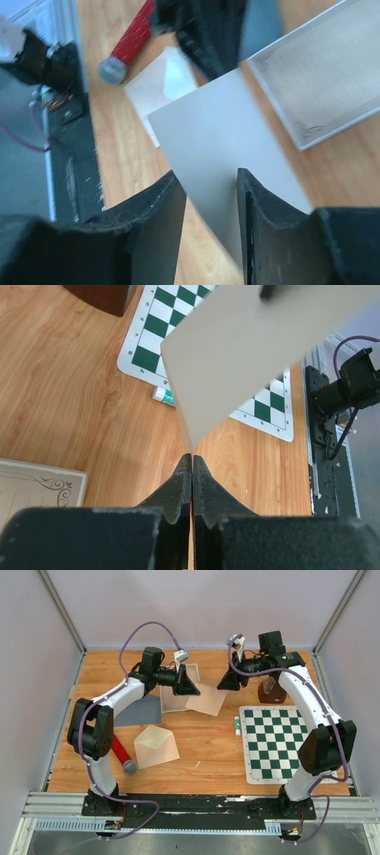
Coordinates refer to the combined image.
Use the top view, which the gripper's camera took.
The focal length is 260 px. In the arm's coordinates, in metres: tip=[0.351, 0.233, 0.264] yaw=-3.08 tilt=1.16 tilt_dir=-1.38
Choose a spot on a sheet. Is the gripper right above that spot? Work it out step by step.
Sheet: at (221, 136)
Spot straight below the gripper: (211, 172)
Offset right in the image ≈ 0.005 m
Offset up in the image ≈ 0.022 m
Image right, in the arm's axes = (cos(yaw), sin(yaw)) = (cos(-3.08), sin(-3.08)) = (-0.998, -0.062)
Image up, in the arm's axes = (-sin(yaw), cos(yaw)) = (0.062, -0.998)
Move = offset right × image right + offset up × image up = 0.005 × (-0.998, -0.062) + 0.022 × (0.062, -0.998) = (-0.004, -0.022) m
Goal = tip + move = (0.351, 0.233) + (-0.004, -0.022) = (0.347, 0.211) m
Length of the move = √((-0.004)² + (-0.022)²) = 0.022 m
Lined up (within 0.02 m)? 0.022 ≥ 0.02, so no
